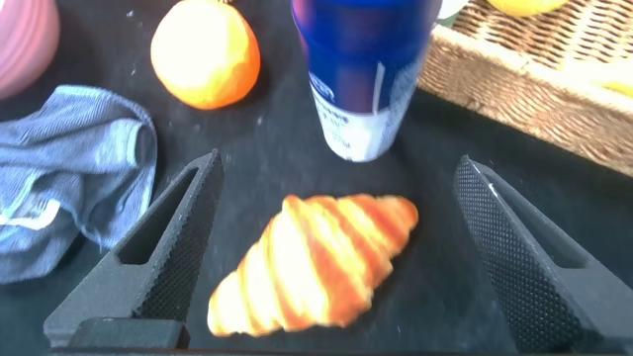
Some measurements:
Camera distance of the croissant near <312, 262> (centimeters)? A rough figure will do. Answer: 19 cm
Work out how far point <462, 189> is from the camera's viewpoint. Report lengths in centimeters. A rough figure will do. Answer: 12 cm
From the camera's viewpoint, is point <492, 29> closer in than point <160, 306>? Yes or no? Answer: no
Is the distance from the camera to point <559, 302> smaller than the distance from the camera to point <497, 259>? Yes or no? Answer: yes
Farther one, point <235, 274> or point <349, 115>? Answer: point <235, 274>
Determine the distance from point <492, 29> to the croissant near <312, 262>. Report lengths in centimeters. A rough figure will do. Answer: 21 cm
